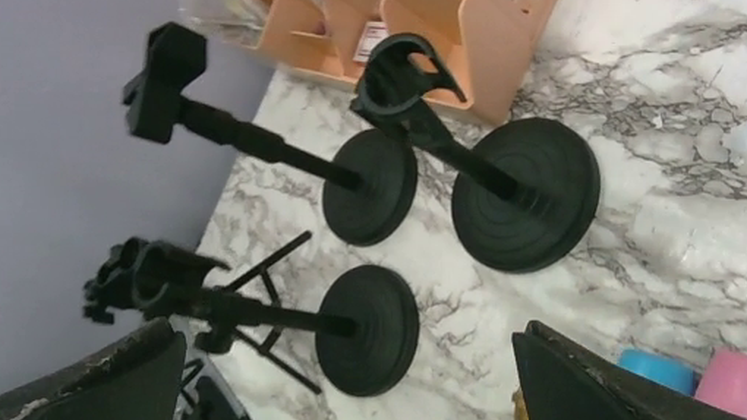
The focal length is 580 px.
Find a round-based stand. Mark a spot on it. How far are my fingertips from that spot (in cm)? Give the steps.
Where the fingertips would meet: at (346, 335), depth ≈ 14.9 cm
Round-based stand: at (538, 152), depth ≈ 39.4 cm
Ahead = object depth - fingertip depth = 39.4 - 14.9 = 24.5 cm
Right of the fingertips ≈ 12.2 cm
Down from the fingertips ≈ -9.3 cm
Total distance = √(ahead² + right² + down²) = √(24.5² + 12.2² + (-9.3)²) = 28.9 cm
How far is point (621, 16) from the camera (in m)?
0.390
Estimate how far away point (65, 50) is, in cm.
60.3
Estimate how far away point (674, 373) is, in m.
0.294
